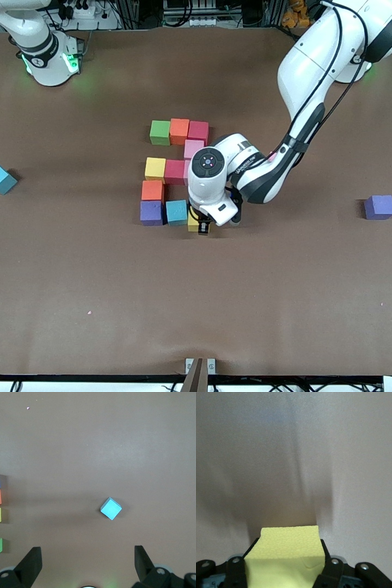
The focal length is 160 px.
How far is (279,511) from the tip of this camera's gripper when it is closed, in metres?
0.043

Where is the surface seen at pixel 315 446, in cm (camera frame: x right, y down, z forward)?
(2.1, -4.3, 15.6)

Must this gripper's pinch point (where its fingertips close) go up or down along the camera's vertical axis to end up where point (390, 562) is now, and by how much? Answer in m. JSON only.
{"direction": "down", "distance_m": 0.021}

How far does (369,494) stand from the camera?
16.6 centimetres

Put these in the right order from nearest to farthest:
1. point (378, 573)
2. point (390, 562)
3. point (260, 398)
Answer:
point (378, 573), point (260, 398), point (390, 562)

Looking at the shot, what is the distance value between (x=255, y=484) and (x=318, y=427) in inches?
3.29

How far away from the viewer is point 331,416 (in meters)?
0.152

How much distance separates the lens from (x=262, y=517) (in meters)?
0.166

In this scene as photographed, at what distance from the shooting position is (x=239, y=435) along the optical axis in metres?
0.152

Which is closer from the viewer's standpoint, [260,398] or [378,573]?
[378,573]

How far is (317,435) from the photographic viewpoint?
0.155 m

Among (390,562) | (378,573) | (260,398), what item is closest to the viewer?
(378,573)

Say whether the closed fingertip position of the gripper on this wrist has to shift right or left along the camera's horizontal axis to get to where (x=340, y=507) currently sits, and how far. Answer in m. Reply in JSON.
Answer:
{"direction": "right", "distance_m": 0.054}

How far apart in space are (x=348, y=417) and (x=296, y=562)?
0.457 feet

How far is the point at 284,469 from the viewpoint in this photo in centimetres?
15.9

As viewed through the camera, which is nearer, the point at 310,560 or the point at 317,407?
the point at 310,560

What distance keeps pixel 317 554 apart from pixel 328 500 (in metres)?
0.064

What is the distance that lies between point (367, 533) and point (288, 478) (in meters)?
0.108

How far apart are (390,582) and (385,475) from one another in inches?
4.30

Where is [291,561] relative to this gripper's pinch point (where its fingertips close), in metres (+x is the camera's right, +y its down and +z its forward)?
(0.003, -0.012, -0.050)

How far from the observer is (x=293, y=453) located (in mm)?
157

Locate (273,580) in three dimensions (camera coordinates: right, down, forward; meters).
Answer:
(-0.015, 0.067, 0.116)

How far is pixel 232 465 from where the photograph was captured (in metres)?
0.157

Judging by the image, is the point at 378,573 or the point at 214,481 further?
the point at 214,481

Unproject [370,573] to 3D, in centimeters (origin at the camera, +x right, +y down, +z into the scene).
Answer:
(4.9, 5.3, 9.8)

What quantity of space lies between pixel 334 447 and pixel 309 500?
60mm

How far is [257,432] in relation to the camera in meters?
0.153
